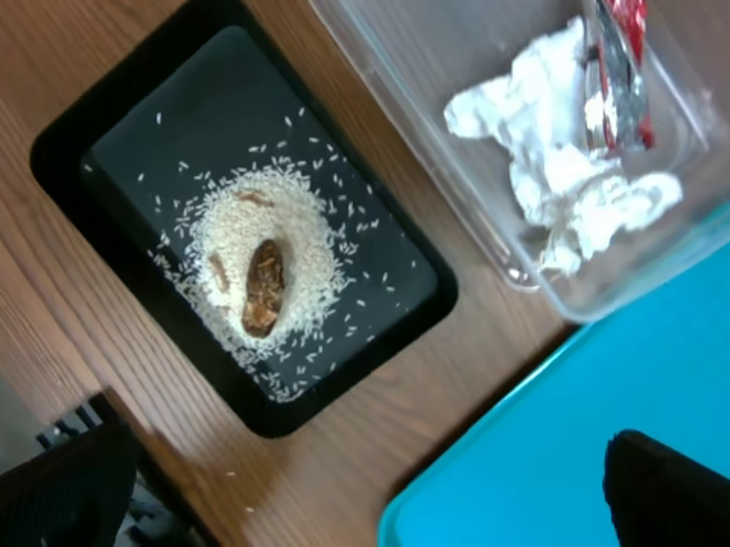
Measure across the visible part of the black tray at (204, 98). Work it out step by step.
Actual span ≈ 27.9 cm
Edges: (118, 65), (364, 376)
Span in the image = sqrt((364 - 118)^2 + (376 - 65)^2) = 397 px
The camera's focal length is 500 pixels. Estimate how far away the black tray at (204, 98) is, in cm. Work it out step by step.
Depth = focal length * actual span / span in the image = 500 * 27.9 / 397 = 35.1 cm
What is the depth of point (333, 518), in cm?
40.9
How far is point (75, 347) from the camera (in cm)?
38.8
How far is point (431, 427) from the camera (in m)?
0.396
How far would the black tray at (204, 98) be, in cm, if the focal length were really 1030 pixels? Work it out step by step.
Depth = focal length * actual span / span in the image = 1030 * 27.9 / 397 = 72.4 cm
